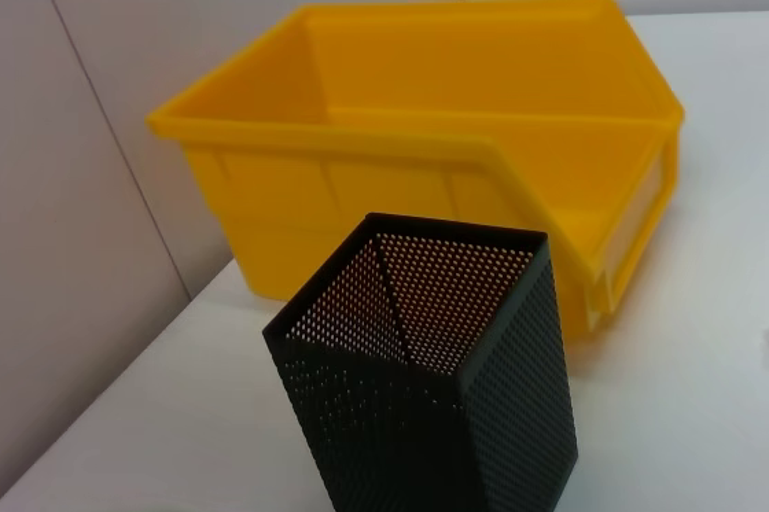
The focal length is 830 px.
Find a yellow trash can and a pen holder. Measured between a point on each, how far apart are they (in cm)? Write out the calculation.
Yellow trash can: at (510, 113), depth ≈ 45.1 cm
Pen holder: at (418, 349), depth ≈ 34.0 cm
Offset across the image ≈ 13.1 cm
Depth offset = 45.1 - 34.0 = 11.1 cm
Total distance = √(offset across the image² + depth offset²) = √(13.1² + 11.1²) = 17.2 cm
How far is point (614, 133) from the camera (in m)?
0.425
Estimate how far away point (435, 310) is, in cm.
32.2
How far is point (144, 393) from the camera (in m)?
0.430
